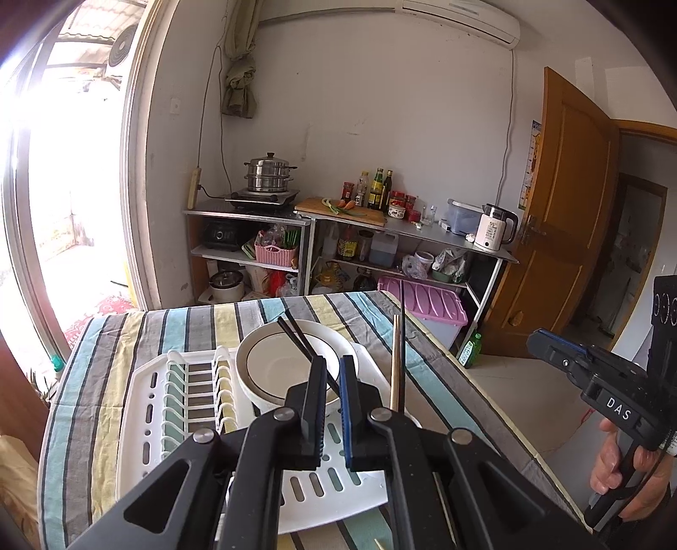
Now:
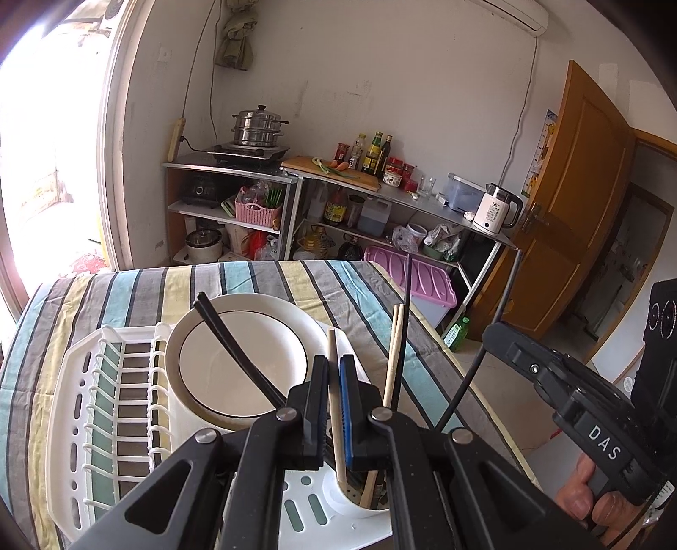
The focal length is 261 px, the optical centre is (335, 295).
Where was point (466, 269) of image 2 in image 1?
[474, 288]
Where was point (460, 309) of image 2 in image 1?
[472, 326]
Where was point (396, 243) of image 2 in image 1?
[406, 272]
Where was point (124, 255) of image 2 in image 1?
[152, 298]
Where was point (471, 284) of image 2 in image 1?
[479, 302]
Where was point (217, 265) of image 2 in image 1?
[255, 302]
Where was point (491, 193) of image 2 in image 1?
[488, 214]
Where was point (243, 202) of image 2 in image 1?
[262, 244]
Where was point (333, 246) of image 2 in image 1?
[348, 280]
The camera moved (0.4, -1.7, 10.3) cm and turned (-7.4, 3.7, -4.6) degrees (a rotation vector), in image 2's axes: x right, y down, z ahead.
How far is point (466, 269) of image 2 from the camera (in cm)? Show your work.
In image 1: (474, 288)
Lens distortion: too large to triangulate
Depth ≈ 141.4 cm
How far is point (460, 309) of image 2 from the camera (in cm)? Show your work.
In image 1: (472, 326)
Lens distortion: too large to triangulate
Depth ≈ 134.6 cm
